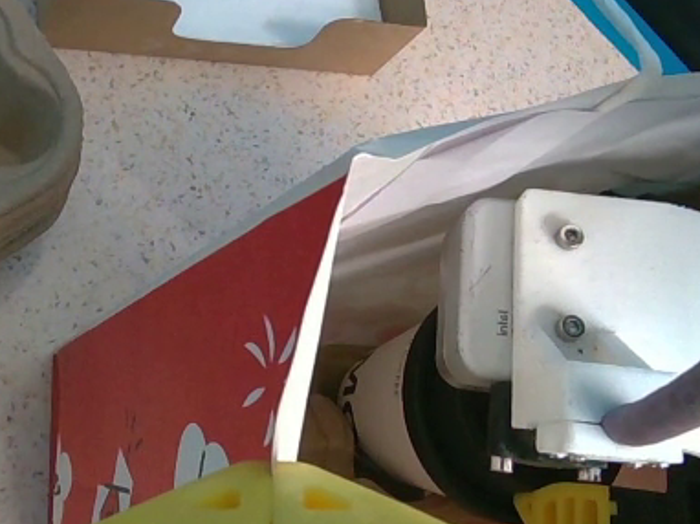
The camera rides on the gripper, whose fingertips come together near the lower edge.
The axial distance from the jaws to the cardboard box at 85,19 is 28.7 cm.
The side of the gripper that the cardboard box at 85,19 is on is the left.
